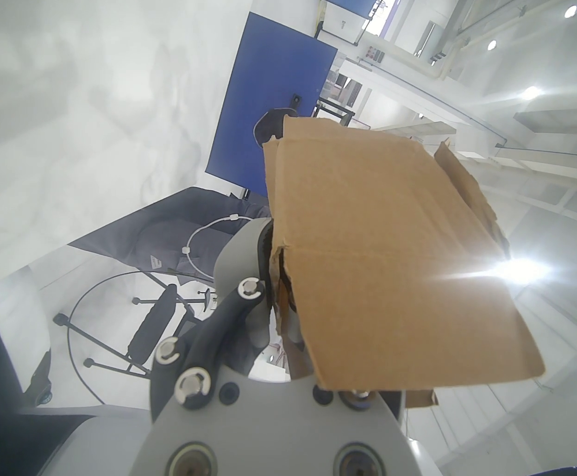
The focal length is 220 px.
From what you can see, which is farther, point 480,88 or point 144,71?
point 480,88

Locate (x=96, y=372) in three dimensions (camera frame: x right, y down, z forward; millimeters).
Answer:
(-1416, 990, 1483)

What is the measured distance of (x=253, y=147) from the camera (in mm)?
584

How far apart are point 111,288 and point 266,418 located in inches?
74.74

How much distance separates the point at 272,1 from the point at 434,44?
470.3 centimetres

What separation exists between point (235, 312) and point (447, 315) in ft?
0.24

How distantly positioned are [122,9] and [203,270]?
654 millimetres

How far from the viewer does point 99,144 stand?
0.21 m

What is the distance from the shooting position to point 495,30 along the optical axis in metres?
3.68

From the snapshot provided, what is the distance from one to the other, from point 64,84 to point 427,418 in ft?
21.41

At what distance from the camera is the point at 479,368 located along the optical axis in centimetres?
6.5

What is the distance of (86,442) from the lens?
0.922ft

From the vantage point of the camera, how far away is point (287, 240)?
0.08 metres

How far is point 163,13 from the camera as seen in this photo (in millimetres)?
213

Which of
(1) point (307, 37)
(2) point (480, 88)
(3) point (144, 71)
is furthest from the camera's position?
(2) point (480, 88)

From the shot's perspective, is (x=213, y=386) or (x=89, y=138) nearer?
(x=213, y=386)

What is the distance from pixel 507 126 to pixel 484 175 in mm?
1301

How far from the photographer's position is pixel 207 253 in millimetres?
733

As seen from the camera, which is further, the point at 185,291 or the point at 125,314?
the point at 185,291

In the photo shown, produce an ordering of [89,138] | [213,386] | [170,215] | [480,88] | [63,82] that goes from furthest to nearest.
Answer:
[480,88], [170,215], [89,138], [63,82], [213,386]

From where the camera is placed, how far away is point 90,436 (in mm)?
290

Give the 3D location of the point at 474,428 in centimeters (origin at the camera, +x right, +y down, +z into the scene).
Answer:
(353.9, 361.2, 386.5)

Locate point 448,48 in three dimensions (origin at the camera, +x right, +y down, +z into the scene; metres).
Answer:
(3.530, -4.161, 4.603)
